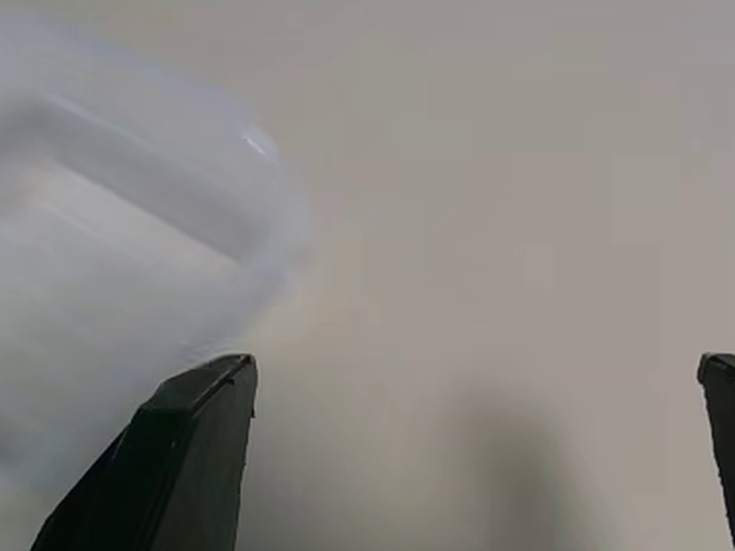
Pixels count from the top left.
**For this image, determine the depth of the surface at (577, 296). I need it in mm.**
228 millimeters.

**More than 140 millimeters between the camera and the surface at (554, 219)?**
Yep.

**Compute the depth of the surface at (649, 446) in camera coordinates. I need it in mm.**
192 millimeters.

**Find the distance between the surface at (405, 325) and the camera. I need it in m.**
0.226 meters.

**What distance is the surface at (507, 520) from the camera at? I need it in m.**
0.181 meters.

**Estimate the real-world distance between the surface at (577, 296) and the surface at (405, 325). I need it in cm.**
5.3 centimeters.

